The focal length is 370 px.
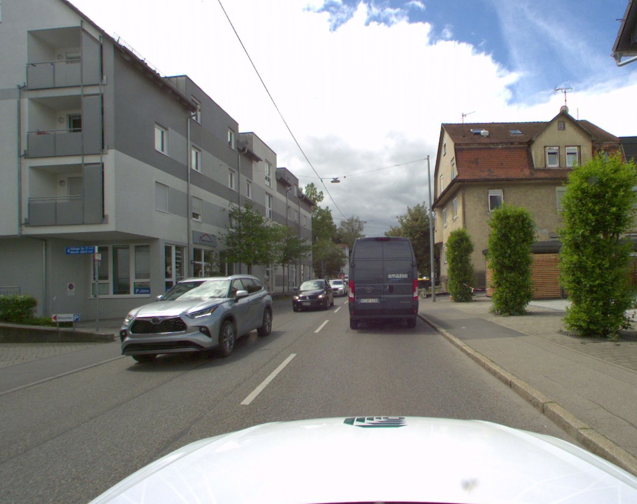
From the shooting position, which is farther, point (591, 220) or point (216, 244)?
point (216, 244)

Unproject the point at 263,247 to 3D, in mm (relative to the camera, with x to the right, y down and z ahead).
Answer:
(-3184, -206, 23851)

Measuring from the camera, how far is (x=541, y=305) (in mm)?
13774

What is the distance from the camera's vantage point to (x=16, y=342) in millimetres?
11768

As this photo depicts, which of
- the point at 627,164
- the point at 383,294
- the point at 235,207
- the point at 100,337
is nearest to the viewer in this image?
the point at 627,164

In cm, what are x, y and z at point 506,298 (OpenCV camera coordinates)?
(626, 152, 1159)

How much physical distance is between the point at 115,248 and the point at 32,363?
492 inches

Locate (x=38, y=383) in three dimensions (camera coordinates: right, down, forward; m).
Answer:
(-4.61, 2.21, 6.88)

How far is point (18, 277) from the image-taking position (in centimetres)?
1896

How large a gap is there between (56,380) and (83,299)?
1478 cm

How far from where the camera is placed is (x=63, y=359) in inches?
352

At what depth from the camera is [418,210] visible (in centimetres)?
4014

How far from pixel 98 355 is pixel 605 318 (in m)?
11.1

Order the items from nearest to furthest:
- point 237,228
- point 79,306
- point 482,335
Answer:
point 482,335
point 79,306
point 237,228

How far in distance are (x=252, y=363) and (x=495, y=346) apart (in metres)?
4.73

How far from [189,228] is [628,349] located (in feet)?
67.0

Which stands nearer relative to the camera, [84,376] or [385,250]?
[84,376]

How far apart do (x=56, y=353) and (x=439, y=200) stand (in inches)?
1102

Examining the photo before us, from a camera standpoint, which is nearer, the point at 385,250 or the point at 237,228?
the point at 385,250

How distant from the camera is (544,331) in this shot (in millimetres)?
7987

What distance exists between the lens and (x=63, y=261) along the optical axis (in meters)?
19.3

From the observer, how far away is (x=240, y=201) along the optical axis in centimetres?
2849

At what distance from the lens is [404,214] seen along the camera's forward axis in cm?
4040
